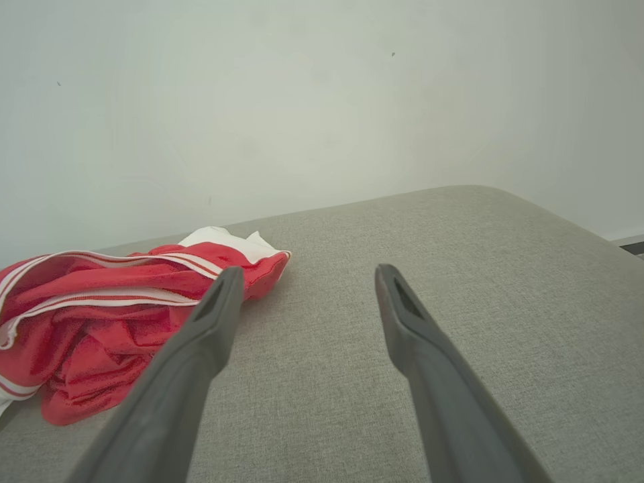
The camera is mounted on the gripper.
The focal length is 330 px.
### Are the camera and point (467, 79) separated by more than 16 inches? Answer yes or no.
yes

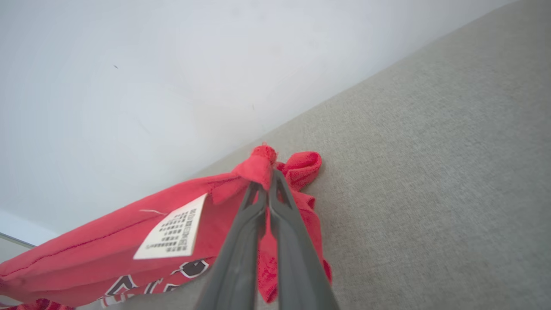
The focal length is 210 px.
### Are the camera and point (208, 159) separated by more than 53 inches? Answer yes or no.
no

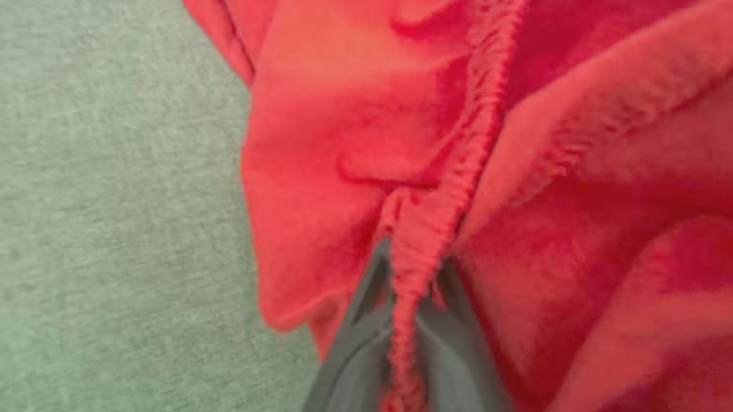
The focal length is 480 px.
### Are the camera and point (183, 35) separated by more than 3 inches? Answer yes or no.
yes

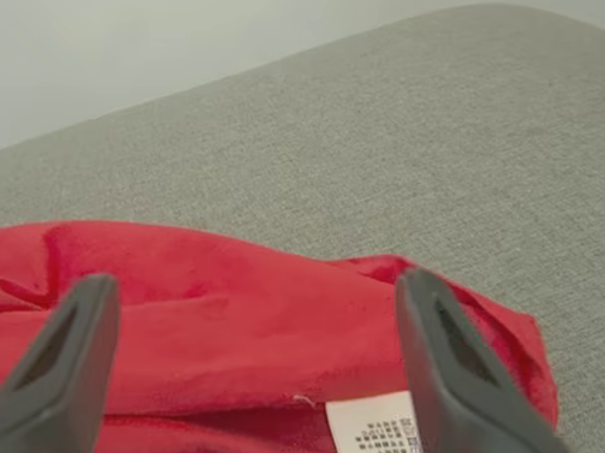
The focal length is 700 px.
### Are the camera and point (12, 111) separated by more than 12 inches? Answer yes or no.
yes

